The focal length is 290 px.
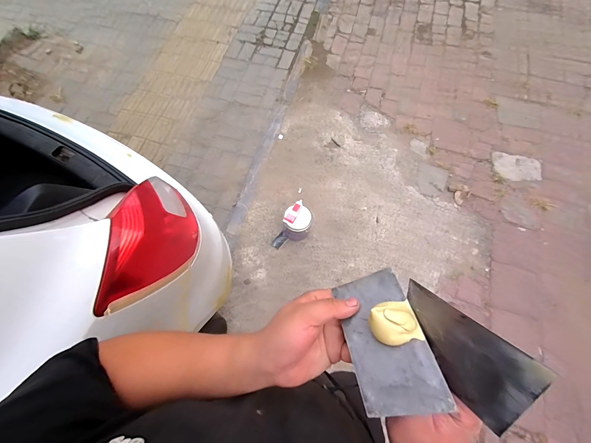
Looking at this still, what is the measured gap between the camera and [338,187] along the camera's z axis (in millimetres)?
1718

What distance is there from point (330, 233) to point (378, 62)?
135.7 centimetres

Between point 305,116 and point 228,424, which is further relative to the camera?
point 305,116

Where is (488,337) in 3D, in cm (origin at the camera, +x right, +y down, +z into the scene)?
(14.6, 8.8, 21.8)

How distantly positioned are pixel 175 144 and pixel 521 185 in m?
2.11

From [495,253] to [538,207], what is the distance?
1.315ft

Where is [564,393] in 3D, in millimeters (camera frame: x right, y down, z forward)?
(1161, 743, 1248)

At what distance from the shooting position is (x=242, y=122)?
1898 millimetres

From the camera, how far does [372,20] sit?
223.2 cm

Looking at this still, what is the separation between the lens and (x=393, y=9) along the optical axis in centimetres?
226.7

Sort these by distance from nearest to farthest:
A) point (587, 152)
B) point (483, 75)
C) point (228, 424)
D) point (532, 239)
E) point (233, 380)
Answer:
point (228, 424), point (233, 380), point (532, 239), point (587, 152), point (483, 75)

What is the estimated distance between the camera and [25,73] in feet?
6.55

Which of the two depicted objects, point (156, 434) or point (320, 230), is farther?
point (320, 230)

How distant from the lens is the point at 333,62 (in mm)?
2100

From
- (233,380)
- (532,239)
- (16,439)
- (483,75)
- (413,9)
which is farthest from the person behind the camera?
(413,9)

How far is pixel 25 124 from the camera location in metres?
1.20

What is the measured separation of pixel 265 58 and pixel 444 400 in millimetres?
2336

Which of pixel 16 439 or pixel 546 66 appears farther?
pixel 546 66

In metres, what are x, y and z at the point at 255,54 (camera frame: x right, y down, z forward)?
(-0.298, -1.231, 2.134)

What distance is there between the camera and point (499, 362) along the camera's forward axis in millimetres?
211

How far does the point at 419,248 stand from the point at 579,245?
82.5 centimetres

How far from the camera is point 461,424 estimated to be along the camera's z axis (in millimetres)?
246

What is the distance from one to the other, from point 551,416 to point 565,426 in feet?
0.20
